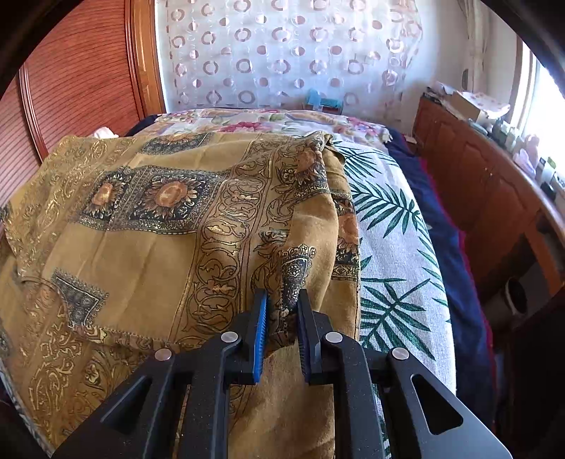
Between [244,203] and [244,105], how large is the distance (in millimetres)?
1980

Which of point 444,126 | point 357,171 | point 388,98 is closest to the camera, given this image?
point 357,171

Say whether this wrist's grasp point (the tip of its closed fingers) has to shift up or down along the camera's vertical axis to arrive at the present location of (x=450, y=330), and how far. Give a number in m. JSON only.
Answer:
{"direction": "down", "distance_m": 0.030}

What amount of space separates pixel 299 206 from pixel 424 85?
2.105 metres

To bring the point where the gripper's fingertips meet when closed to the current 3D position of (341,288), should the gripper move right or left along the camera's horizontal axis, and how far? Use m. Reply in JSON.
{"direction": "right", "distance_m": 0.037}

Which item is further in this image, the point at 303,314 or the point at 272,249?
the point at 272,249

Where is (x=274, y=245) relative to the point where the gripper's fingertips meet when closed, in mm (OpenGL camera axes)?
(-5, 34, -11)

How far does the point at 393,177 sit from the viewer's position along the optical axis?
232 millimetres

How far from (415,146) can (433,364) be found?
6.622ft

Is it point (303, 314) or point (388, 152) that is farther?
point (388, 152)

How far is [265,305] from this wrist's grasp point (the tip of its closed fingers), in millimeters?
31

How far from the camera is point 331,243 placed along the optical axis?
0.138m

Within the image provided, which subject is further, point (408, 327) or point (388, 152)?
point (388, 152)

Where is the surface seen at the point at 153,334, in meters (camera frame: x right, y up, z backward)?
(-0.077, -0.056, -0.108)

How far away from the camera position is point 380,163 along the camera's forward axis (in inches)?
9.90

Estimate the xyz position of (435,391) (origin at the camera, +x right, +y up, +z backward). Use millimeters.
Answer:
(48, -47, -43)

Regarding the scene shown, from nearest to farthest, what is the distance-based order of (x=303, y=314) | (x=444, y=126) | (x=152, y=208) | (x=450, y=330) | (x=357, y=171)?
(x=303, y=314) < (x=450, y=330) < (x=152, y=208) < (x=357, y=171) < (x=444, y=126)

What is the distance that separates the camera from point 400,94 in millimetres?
1358

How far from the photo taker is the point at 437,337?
0.115 m

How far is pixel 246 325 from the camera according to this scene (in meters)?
0.084

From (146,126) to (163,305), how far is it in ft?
4.151

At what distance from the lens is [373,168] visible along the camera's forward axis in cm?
24.1

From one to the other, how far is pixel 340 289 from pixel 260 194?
10.2 cm

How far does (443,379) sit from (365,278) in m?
0.097

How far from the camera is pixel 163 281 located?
13.3 centimetres

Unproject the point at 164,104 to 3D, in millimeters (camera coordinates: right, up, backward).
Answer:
(-1222, 1437, -1723)

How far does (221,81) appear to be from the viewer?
1.540 metres
